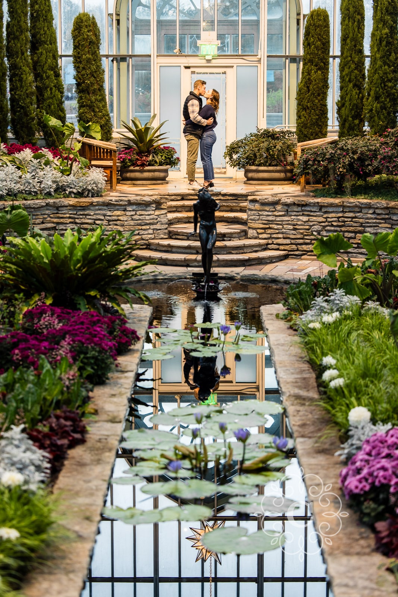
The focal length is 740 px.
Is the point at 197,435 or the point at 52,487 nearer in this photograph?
the point at 52,487

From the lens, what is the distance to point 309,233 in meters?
11.0

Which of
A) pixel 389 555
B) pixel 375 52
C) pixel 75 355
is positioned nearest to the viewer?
pixel 389 555

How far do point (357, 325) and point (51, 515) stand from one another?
130 inches

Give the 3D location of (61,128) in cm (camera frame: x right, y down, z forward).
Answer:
(-230, -284, 1232)

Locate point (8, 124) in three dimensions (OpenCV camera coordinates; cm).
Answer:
(-374, -342, 1446)

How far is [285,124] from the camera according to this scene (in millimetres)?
16047

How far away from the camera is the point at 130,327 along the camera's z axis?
642 centimetres

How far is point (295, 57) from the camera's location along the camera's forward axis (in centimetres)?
1598

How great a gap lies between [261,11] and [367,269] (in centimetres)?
1062

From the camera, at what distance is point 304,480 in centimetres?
355

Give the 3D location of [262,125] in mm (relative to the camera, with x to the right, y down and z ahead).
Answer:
(1357, -3709, 15750)

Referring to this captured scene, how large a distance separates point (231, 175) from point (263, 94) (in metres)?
1.83

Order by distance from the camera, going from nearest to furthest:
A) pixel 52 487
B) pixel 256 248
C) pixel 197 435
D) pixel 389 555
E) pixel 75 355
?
1. pixel 389 555
2. pixel 52 487
3. pixel 197 435
4. pixel 75 355
5. pixel 256 248

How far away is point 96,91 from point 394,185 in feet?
22.0

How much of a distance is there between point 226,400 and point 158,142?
38.6 feet

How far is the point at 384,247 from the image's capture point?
602 centimetres

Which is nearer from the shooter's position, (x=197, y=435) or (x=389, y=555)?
(x=389, y=555)

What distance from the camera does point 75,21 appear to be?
1472cm

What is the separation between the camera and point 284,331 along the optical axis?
6258 millimetres

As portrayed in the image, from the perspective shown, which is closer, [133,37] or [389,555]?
[389,555]

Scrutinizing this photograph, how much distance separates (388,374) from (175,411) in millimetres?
1296

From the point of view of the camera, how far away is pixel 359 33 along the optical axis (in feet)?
48.1
